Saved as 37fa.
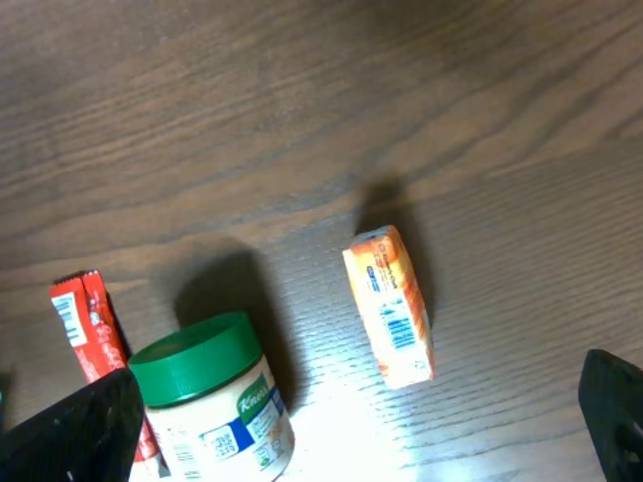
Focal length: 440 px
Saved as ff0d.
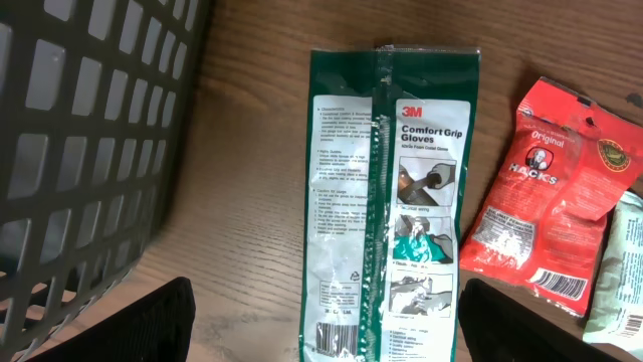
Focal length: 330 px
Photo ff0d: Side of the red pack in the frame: right.
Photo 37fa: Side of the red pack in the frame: left.
